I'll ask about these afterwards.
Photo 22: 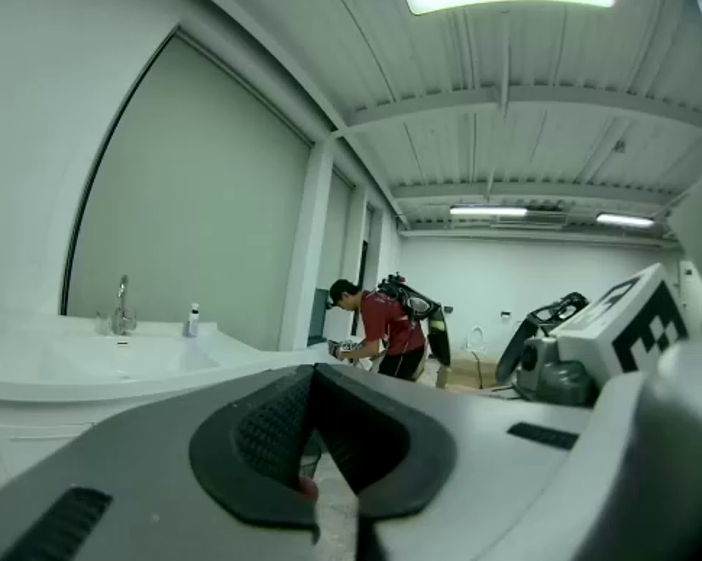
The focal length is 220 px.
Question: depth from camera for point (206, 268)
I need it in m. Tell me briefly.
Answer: Roughly 1.16 m.

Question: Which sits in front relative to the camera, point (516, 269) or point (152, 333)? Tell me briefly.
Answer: Closer: point (152, 333)

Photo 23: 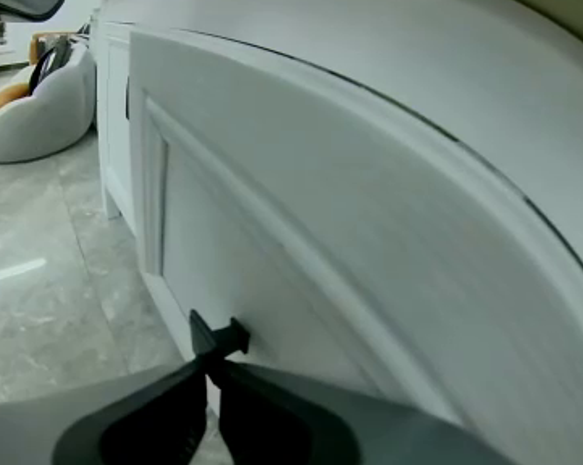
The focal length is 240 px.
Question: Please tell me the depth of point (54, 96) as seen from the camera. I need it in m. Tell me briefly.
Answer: Roughly 0.71 m.

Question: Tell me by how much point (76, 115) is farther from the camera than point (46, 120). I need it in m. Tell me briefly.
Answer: Around 0.15 m, I think.

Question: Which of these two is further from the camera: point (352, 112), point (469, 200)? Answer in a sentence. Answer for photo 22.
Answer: Point (469, 200) lies farther out.

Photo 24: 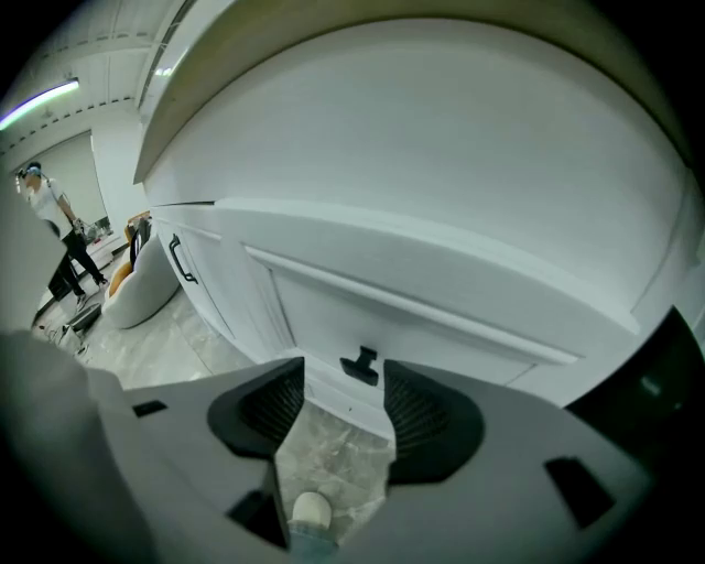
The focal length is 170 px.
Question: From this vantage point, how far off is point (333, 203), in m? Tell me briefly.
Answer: Somewhere near 0.07 m.

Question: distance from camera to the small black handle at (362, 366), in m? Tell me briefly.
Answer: 0.12 m or so.

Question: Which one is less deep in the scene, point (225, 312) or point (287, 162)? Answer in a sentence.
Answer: Point (287, 162) is closer.

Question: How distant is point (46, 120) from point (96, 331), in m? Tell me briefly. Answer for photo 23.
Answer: Looks like 1.08 m.

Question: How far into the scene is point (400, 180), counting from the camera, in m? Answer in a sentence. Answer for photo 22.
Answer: I'd say 3.48 m.

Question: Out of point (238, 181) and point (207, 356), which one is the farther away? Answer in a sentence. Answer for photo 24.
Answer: The farther one is point (207, 356).

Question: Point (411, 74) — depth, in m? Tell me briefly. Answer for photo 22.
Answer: Somewhere near 1.46 m.

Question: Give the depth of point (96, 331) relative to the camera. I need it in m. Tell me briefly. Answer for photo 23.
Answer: 0.48 m.

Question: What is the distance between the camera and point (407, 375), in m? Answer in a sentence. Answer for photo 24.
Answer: The camera is 0.07 m from point (407, 375).

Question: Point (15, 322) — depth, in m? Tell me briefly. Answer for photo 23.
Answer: Somewhere near 0.37 m.

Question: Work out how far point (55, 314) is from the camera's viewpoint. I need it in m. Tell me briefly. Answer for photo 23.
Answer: Roughly 0.45 m from the viewpoint.

